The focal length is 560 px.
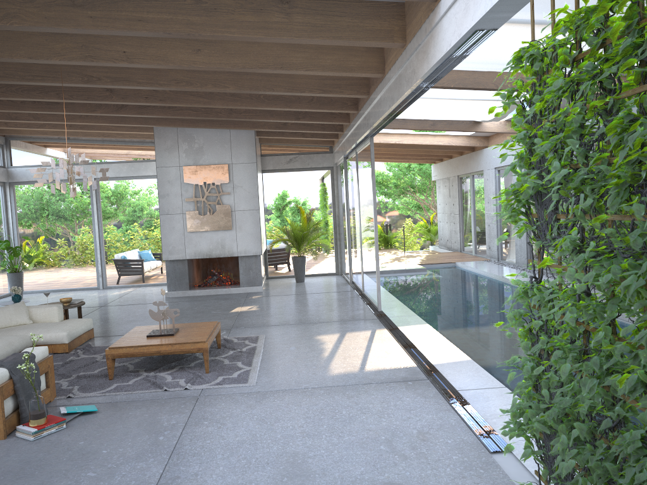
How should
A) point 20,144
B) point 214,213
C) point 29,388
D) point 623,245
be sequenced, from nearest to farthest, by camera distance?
point 623,245 < point 29,388 < point 214,213 < point 20,144

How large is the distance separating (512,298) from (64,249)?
42.5 ft

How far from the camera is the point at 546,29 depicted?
6.30 metres

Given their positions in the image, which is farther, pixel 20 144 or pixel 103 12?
pixel 20 144

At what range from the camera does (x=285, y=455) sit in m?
3.83

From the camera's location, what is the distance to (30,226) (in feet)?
44.0

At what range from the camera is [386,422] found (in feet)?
14.1

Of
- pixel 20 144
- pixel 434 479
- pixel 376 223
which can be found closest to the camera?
pixel 434 479

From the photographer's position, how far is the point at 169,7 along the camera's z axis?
5009 mm

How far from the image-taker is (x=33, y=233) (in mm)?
13435

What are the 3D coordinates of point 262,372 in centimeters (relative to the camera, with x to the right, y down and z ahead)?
(-63, 135, 580)

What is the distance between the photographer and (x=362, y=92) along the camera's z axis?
24.6 feet

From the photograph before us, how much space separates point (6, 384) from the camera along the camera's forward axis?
443 centimetres

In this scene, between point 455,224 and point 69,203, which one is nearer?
point 69,203

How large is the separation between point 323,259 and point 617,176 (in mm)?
12024

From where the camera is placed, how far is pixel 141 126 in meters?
11.8

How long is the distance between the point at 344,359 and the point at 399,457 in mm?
2466

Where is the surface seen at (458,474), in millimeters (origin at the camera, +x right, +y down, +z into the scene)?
(824, 1419, 3424)

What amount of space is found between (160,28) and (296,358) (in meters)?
3.65

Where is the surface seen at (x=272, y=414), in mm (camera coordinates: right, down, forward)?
(-423, 1413, 4597)

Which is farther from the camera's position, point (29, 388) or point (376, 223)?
point (376, 223)

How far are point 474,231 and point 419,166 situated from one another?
685cm

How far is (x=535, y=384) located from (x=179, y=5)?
4.30 metres
